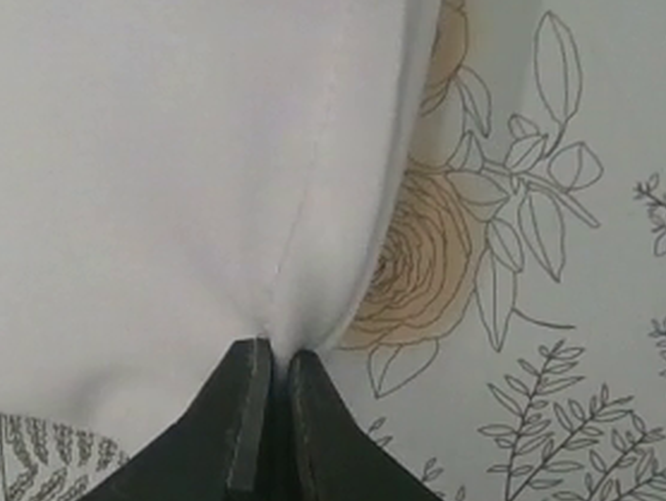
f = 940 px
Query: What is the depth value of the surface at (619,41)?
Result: 178 millimetres.
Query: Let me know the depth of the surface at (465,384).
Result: 183 millimetres.
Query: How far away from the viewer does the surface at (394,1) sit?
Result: 176 millimetres.
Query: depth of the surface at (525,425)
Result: 183 millimetres.
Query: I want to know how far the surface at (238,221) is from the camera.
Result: 180 millimetres.
